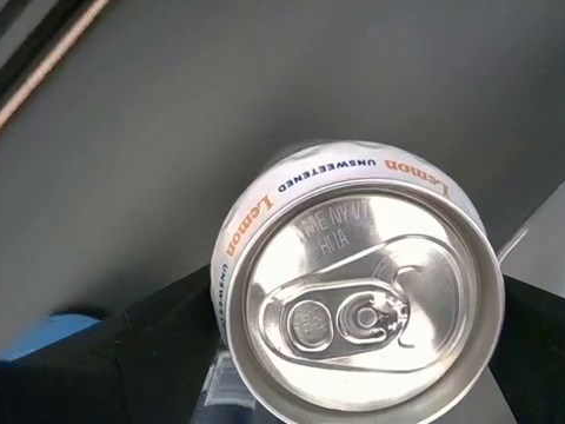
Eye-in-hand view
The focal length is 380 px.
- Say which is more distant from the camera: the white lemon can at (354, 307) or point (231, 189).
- Point (231, 189)
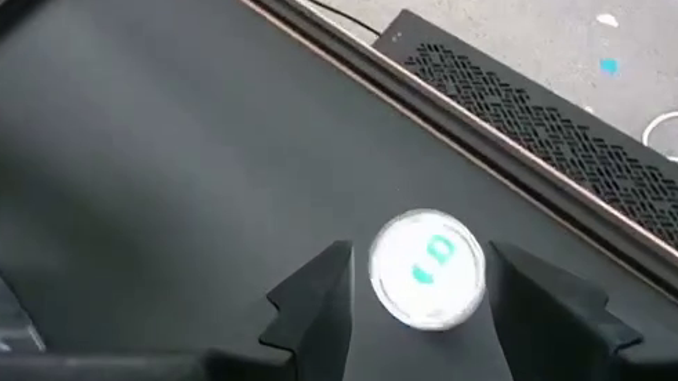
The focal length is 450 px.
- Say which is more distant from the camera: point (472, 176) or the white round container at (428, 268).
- Point (472, 176)
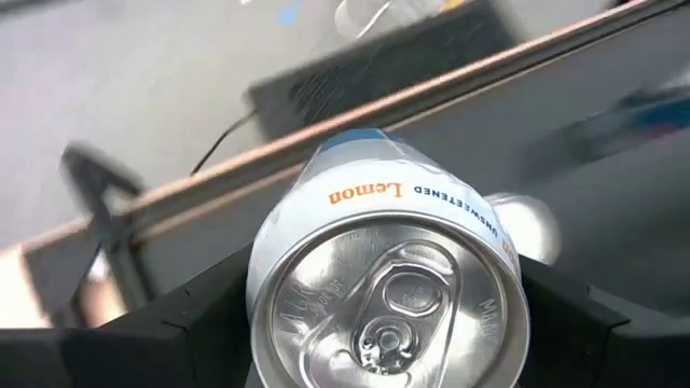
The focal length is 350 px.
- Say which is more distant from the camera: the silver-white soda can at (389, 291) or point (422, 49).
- Point (422, 49)
